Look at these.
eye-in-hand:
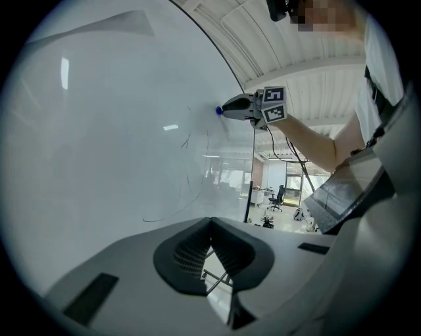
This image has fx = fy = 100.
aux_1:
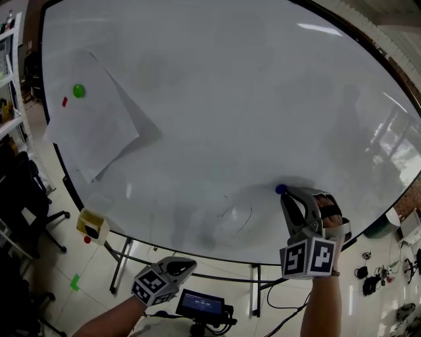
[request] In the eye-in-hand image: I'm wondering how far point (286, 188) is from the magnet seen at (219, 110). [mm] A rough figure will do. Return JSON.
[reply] {"result_mm": 5638}
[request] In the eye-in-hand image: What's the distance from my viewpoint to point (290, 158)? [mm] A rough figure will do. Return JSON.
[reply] {"result_mm": 4139}
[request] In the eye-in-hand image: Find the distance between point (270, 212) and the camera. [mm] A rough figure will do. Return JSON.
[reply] {"result_mm": 3730}
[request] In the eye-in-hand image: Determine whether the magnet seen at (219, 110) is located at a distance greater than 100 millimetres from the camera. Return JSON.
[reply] {"result": true}
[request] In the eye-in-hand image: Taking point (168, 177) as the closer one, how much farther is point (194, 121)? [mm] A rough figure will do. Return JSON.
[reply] {"result_mm": 51}
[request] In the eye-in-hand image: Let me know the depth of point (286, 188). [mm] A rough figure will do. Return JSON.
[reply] {"result_mm": 4259}
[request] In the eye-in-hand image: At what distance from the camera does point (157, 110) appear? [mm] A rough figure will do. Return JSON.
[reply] {"result_mm": 162}
